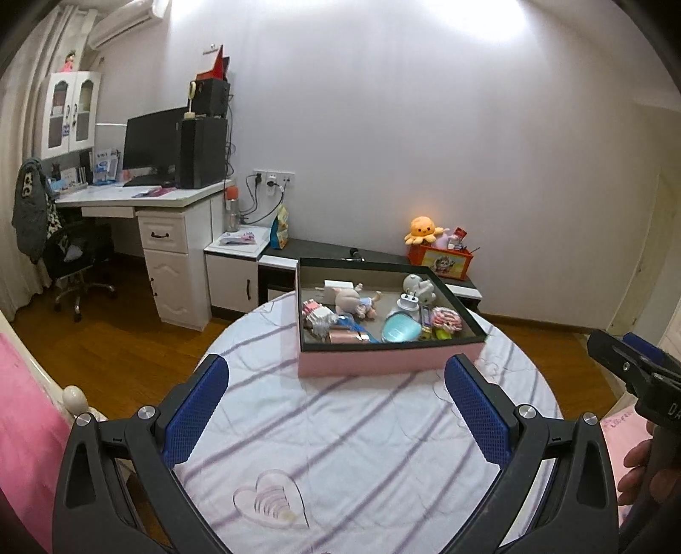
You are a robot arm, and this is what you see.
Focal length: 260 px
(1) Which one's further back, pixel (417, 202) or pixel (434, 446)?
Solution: That would be pixel (417, 202).
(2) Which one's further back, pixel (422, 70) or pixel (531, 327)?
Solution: That would be pixel (531, 327).
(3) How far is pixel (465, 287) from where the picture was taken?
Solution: Approximately 1.33 m.
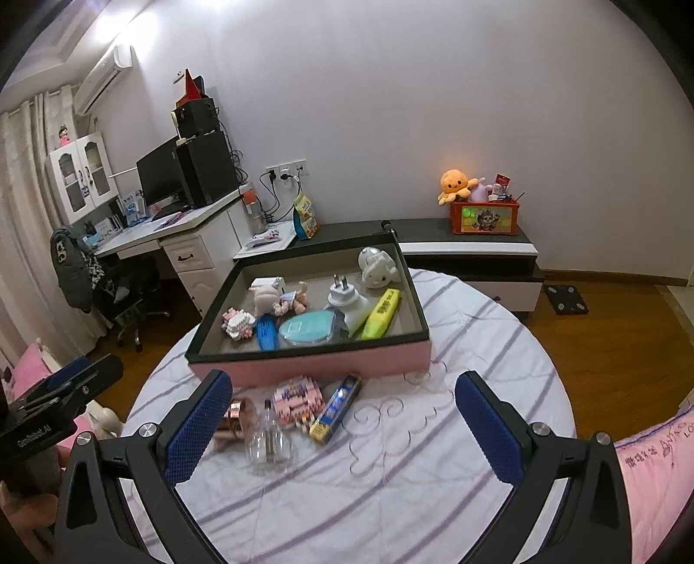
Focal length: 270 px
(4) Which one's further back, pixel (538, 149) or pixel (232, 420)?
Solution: That would be pixel (538, 149).
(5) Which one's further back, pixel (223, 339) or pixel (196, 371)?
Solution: That would be pixel (223, 339).
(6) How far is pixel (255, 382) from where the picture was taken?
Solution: Approximately 0.29 m.
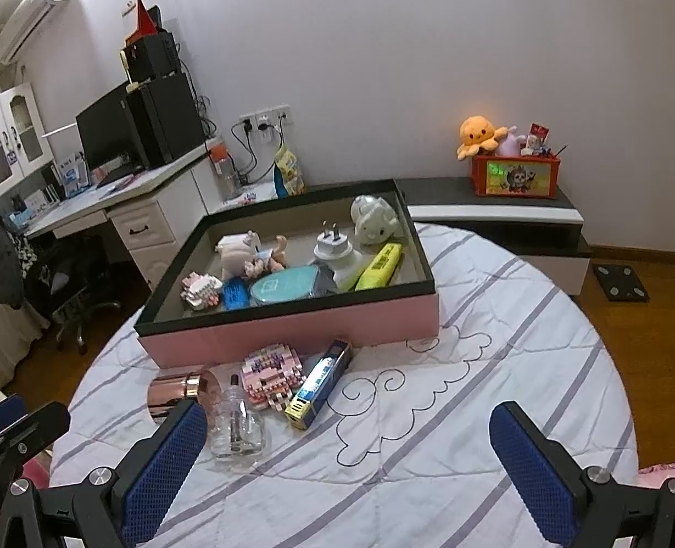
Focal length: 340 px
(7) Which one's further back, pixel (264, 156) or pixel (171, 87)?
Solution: That would be pixel (264, 156).
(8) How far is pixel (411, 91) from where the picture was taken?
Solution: Approximately 1.20 m.
